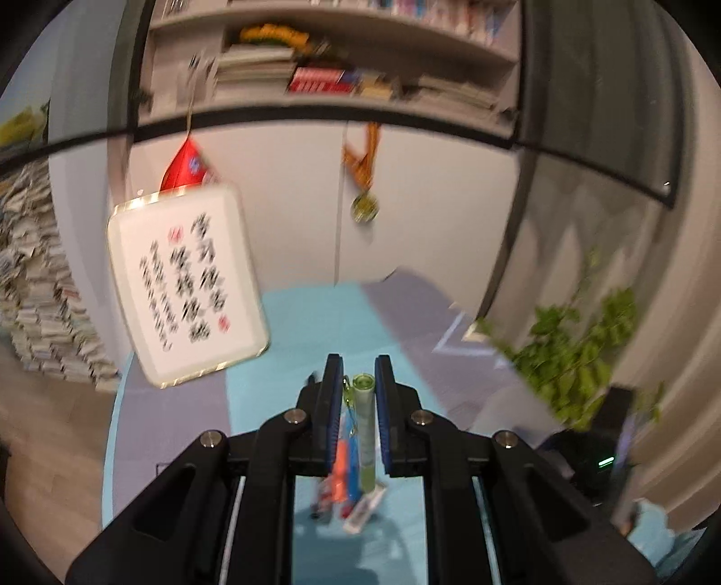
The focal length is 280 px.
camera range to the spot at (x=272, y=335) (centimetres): 40.2
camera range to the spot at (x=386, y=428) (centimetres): 7.4
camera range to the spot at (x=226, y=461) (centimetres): 6.1
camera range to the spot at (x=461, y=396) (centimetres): 33.4
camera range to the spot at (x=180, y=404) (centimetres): 27.2
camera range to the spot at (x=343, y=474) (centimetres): 22.7
